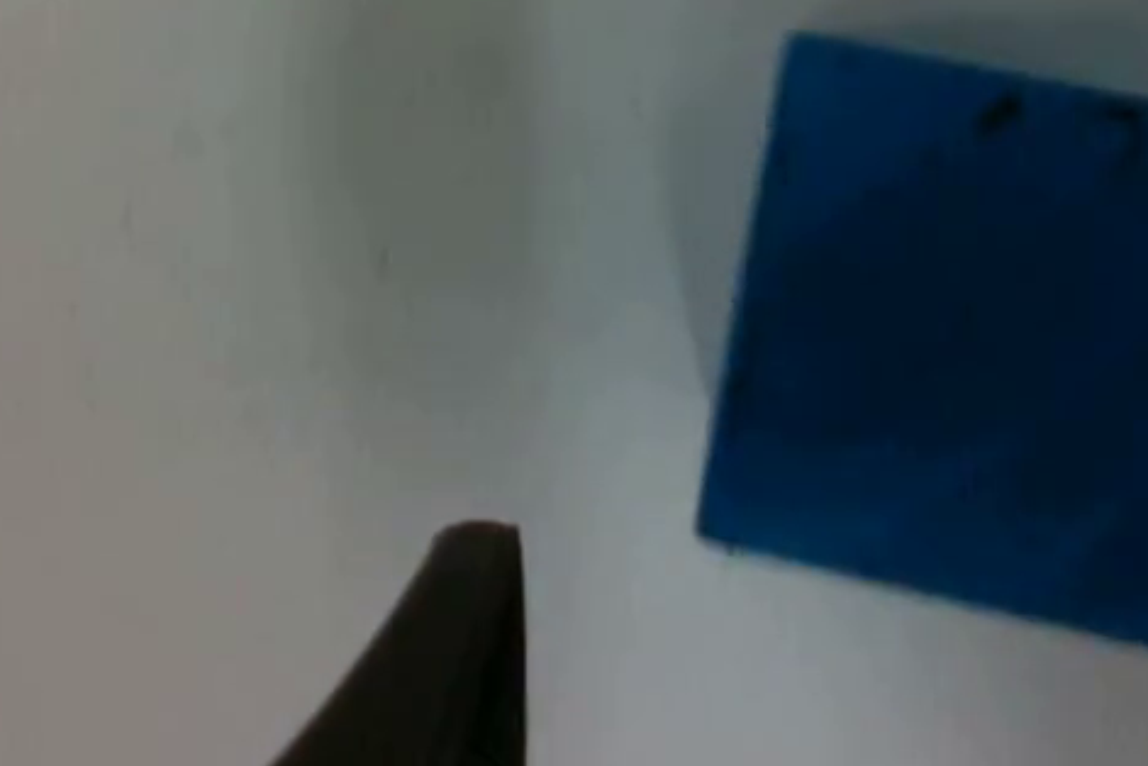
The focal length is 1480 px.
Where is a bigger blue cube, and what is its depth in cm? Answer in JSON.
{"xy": [1015, 340], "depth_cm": 12.9}
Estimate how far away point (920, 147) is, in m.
0.130
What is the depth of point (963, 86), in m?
0.129
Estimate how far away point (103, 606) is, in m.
0.193
